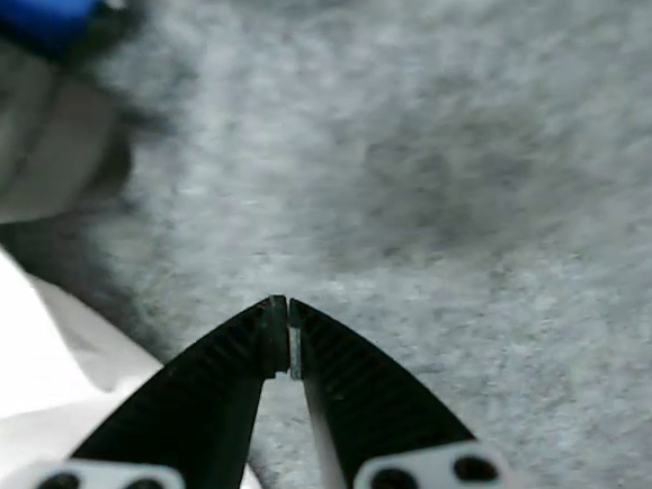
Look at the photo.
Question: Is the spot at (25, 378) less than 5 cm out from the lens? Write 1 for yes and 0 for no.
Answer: 0

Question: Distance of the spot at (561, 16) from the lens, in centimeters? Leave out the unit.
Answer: 10.7

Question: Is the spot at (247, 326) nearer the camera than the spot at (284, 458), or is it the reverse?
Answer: spot at (247, 326)

